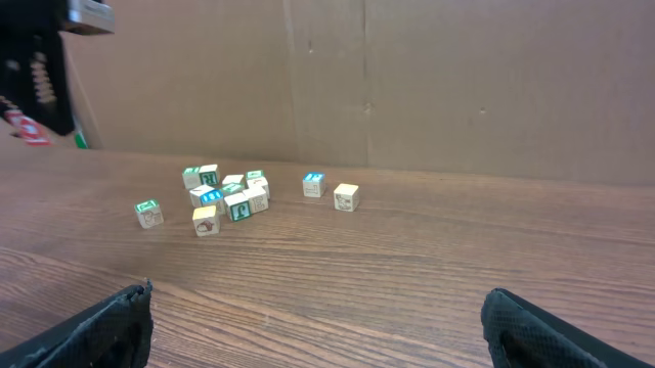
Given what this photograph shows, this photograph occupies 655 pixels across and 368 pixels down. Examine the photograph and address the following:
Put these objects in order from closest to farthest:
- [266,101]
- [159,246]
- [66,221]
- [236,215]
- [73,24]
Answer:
1. [73,24]
2. [159,246]
3. [236,215]
4. [66,221]
5. [266,101]

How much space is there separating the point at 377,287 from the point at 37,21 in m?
0.370

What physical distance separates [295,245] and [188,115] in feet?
1.622

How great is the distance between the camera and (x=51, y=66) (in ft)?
0.850

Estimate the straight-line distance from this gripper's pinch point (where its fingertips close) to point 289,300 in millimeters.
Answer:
272

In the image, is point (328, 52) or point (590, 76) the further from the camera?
point (328, 52)

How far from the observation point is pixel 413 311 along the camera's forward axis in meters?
0.323

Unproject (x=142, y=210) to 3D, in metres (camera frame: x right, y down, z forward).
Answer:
(-0.269, 0.041, 0.489)

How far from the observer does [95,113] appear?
890 mm

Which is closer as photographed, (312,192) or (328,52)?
(312,192)

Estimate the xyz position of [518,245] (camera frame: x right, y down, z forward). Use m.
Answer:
(0.234, 0.076, 0.399)

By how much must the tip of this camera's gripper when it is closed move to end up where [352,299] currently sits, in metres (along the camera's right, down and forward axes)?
(0.029, 0.085, 0.248)

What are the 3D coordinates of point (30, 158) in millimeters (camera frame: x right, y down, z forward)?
(-777, -63, 868)

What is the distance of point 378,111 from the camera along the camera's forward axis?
599 mm

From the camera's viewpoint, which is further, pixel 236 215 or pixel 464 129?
pixel 464 129

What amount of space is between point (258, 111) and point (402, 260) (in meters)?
0.446

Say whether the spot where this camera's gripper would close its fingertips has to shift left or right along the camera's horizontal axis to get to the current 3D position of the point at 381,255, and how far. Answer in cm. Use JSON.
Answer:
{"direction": "right", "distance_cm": 6.9}

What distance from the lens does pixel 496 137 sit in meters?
0.546

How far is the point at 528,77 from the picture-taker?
49.6cm

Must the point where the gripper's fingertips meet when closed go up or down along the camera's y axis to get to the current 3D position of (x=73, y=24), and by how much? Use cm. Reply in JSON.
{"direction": "up", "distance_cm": 17.0}

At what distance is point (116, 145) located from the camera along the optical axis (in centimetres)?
91.3

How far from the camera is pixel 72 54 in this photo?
2.697 ft

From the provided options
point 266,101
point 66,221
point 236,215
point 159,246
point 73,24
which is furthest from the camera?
point 266,101

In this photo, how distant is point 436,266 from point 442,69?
1.067ft

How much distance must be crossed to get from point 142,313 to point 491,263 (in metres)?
0.377

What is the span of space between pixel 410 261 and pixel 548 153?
1.065ft

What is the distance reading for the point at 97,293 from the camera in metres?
0.378
